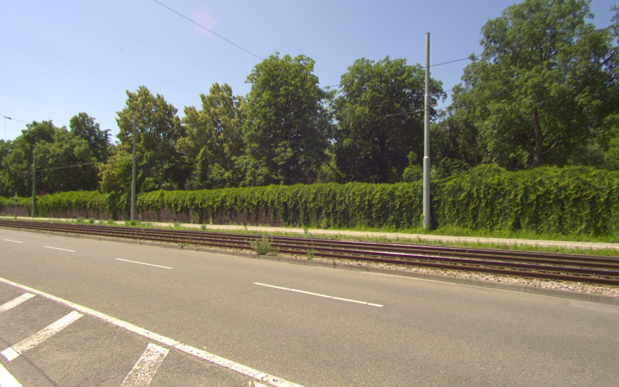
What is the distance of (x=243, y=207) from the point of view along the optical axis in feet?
102

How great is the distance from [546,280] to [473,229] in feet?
37.9

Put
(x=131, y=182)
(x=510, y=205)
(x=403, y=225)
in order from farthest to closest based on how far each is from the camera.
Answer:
(x=131, y=182) → (x=403, y=225) → (x=510, y=205)

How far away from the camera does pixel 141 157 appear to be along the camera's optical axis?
4395 cm

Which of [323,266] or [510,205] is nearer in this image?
[323,266]

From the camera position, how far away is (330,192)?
25568mm

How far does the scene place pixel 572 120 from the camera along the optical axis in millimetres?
25223

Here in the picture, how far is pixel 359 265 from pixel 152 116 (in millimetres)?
41659

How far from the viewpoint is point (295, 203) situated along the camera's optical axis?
2746cm

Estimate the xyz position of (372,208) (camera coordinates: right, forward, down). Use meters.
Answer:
(3.69, 23.59, 0.85)

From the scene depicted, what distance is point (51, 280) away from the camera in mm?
8053

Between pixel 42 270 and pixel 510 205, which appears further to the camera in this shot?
pixel 510 205

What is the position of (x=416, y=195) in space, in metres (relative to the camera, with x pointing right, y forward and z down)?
(5.81, 22.02, 0.10)

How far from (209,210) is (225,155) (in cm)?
1182

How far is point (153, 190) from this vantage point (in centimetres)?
4191

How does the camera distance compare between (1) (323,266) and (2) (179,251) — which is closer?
(1) (323,266)

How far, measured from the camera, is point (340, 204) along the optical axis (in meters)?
25.0

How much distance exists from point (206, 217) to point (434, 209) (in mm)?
19955

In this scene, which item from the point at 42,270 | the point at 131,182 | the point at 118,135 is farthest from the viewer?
the point at 118,135

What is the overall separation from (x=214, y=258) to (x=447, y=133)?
37127 millimetres

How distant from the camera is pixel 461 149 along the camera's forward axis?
40518 millimetres

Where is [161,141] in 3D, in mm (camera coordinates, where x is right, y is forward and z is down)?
(-16954, 45228, -5810)

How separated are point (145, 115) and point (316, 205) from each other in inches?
1263
